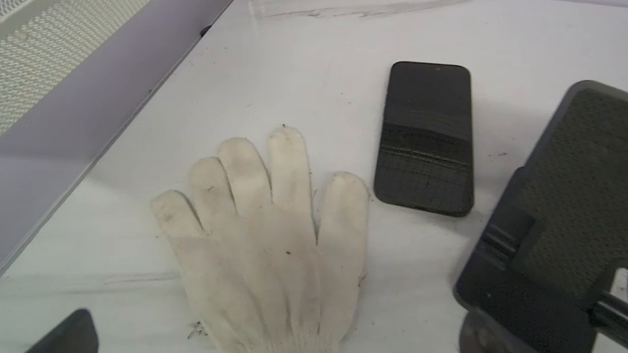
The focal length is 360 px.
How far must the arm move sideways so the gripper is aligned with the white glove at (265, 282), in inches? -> 0.5 left
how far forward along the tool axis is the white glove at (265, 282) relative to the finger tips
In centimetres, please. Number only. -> 11.1
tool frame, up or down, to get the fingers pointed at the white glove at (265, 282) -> down
